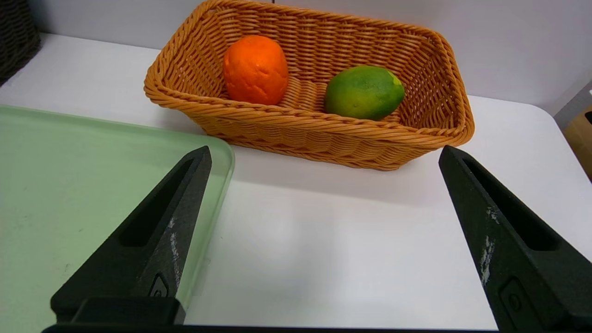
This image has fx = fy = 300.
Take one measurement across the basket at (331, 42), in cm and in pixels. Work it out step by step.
Real size: about 29.5 cm
Edges: (155, 61), (469, 109)
Size in the image = sqrt((469 - 155)^2 + (109 - 61)^2) = 318 px
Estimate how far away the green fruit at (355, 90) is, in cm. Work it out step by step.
Real size: about 8.2 cm
Edges: (327, 88), (404, 95)
Size in the image = sqrt((404 - 327)^2 + (95 - 88)^2) = 77 px
Depth = focal length * real size / size in the image = 300 * 8.2 / 77 = 31.9 cm
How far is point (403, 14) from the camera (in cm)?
36.8
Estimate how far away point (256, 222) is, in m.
0.290
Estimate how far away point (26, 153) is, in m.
0.315
